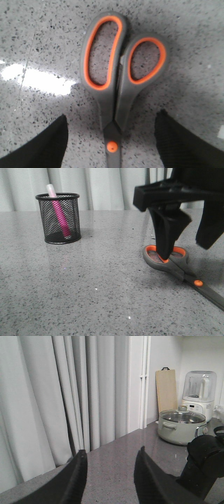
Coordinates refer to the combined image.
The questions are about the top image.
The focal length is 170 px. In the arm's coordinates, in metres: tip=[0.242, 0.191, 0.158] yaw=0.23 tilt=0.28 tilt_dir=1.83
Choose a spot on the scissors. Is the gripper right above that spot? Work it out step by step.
Scissors: pixel (105, 101)
Where the gripper would land: (114, 111)
Gap right in the picture ≈ -0.007 m
Gap up in the picture ≈ 0.008 m
Picture right, in the arm's axes = (cos(yaw), sin(yaw)) = (cos(0.23), sin(0.23)) = (0.974, 0.228)
Picture up, in the arm's axes = (-sin(yaw), cos(yaw)) = (-0.228, 0.974)
Move = gap right · picture right + gap up · picture up = -0.007 · (0.974, 0.228) + 0.008 · (-0.228, 0.974) = (-0.009, 0.006) m
Target = tip + move = (0.242, 0.191) + (-0.009, 0.006) = (0.233, 0.197) m
Distance to move = √((-0.009)² + 0.006²) = 0.011 m
Lined up (within 0.02 m)? 0.011 < 0.02, so yes
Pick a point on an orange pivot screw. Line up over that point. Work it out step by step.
Orange pivot screw: pixel (112, 146)
Where the gripper would land: (114, 111)
Gap right in the picture ≈ -0.003 m
Gap up in the picture ≈ -0.034 m
Picture right, in the arm's axes = (cos(yaw), sin(yaw)) = (cos(0.23), sin(0.23)) = (0.974, 0.228)
Picture up, in the arm's axes = (-sin(yaw), cos(yaw)) = (-0.228, 0.974)
Move = gap right · picture right + gap up · picture up = -0.003 · (0.974, 0.228) + (-0.034) · (-0.228, 0.974) = (0.005, -0.034) m
Target = tip + move = (0.242, 0.191) + (0.005, -0.034) = (0.247, 0.157) m
Distance to move = √(0.005² + (-0.034)²) = 0.034 m
Lined up before moving (within 0.02 m)? 0.034 ≥ 0.02, so no
